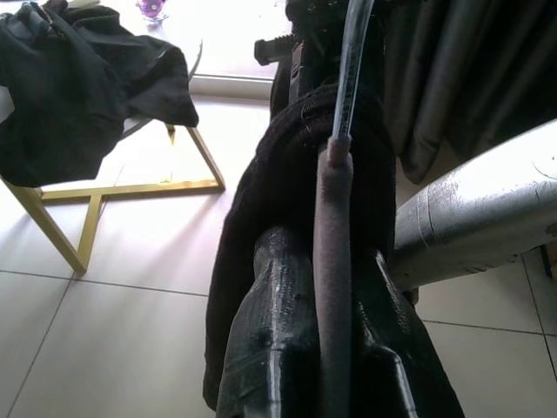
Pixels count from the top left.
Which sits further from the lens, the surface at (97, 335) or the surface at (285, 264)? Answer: The surface at (97, 335).
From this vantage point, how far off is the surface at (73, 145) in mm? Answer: Approx. 463 mm.
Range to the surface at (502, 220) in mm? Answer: Approx. 262 mm.
